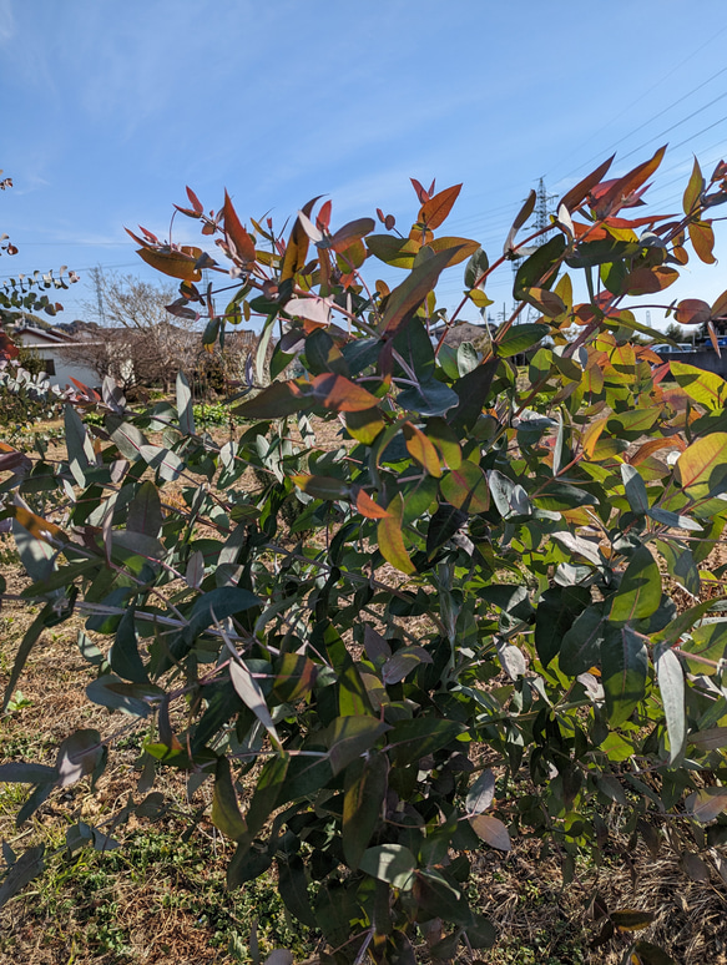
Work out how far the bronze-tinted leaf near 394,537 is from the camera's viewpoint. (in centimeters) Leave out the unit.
48.3
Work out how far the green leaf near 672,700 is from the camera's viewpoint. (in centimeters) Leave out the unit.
51.6
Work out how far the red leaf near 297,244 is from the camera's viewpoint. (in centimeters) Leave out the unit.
53.5
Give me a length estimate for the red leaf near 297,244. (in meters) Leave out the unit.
0.072
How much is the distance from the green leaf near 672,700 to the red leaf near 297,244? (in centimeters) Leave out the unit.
44.3
